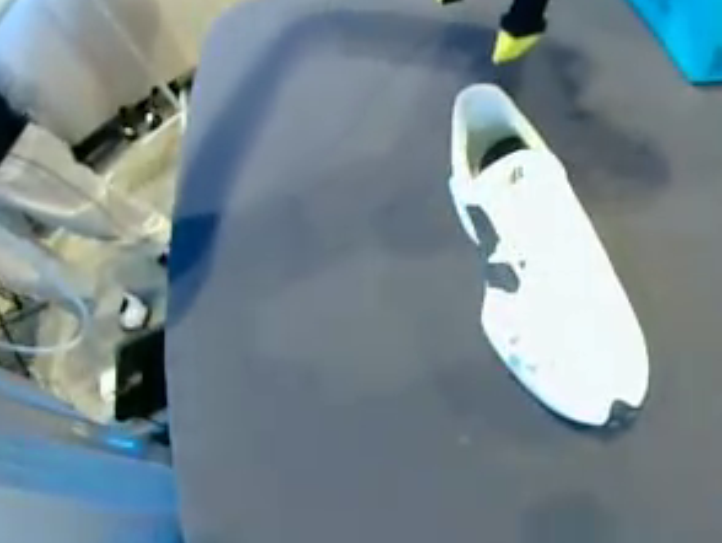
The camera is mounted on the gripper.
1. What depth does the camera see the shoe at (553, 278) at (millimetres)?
343
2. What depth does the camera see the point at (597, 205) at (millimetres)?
444
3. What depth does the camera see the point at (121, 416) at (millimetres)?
1101
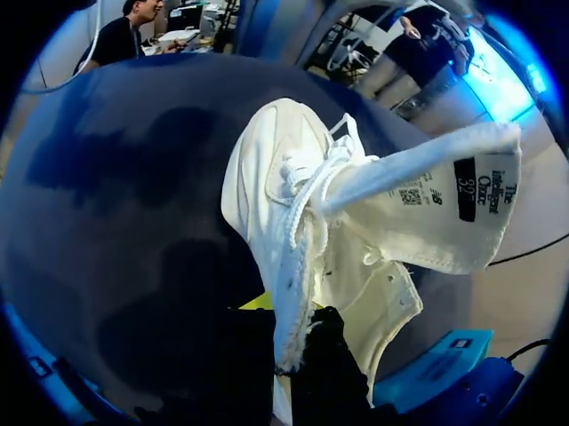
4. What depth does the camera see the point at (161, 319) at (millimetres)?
146
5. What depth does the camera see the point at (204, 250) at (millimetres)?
183
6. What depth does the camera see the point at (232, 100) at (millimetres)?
250
